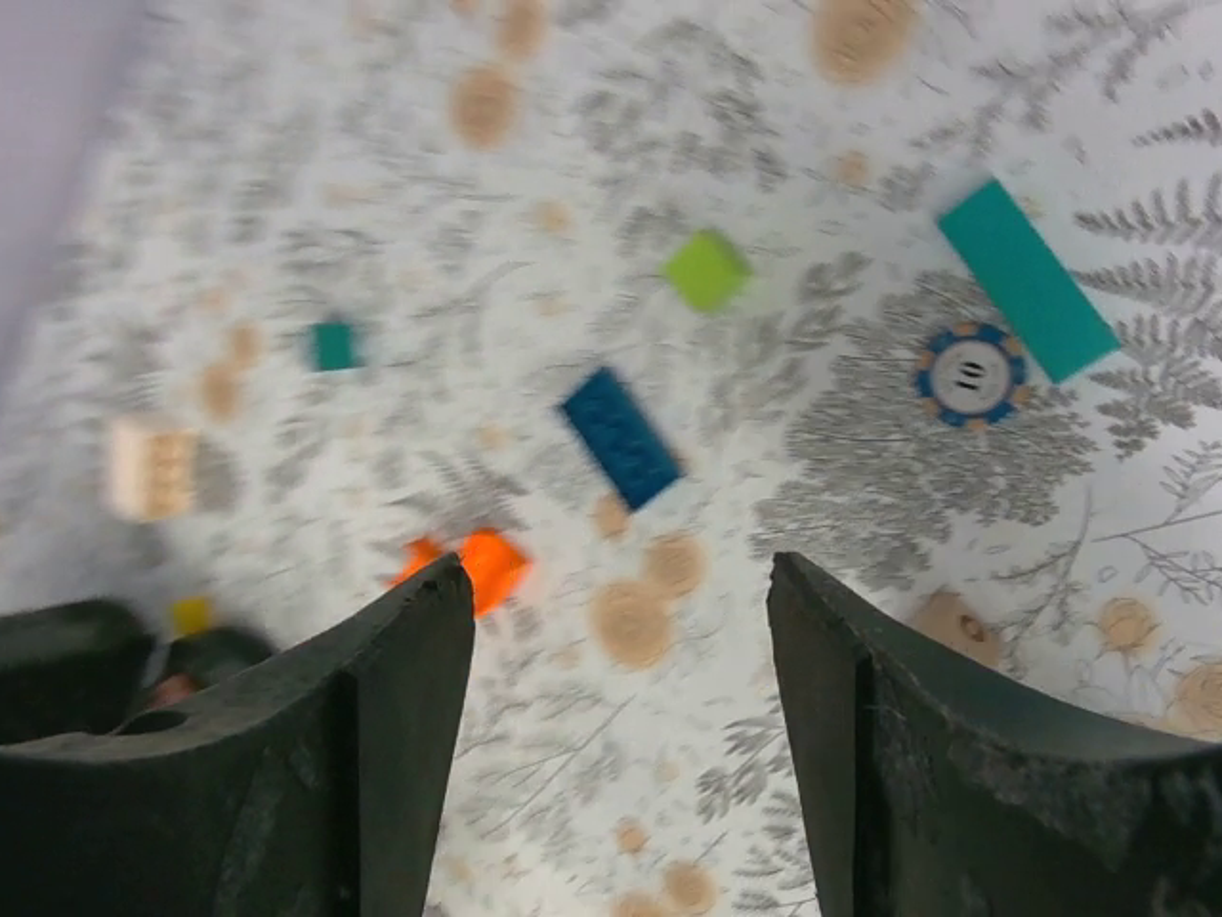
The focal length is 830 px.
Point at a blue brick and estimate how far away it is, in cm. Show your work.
Position in the image: (625, 444)
Edge pixels: (583, 385), (657, 491)
Span in pixels = sqrt((657 - 583)^2 + (491 - 385)^2) = 129 px
Actual span ≈ 6.2 cm
Distance = focal length * actual span / span in pixels = 830 * 6.2 / 129 = 39.9 cm
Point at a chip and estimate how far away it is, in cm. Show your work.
Position in the image: (972, 363)
Edge pixels: (971, 323), (971, 428)
Span in pixels = 428 - 323 = 105 px
Actual span ≈ 4.0 cm
Distance = focal length * actual span / span in pixels = 830 * 4.0 / 105 = 31.6 cm
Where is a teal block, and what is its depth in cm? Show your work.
Position in the image: (1041, 300)
Edge pixels: (966, 200), (1087, 363)
Span in pixels = sqrt((1087 - 966)^2 + (363 - 200)^2) = 203 px
Actual span ≈ 7.3 cm
Distance = focal length * actual span / span in pixels = 830 * 7.3 / 203 = 29.8 cm
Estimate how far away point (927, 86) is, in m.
0.310
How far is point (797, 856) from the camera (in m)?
0.390
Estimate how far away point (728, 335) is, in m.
0.364
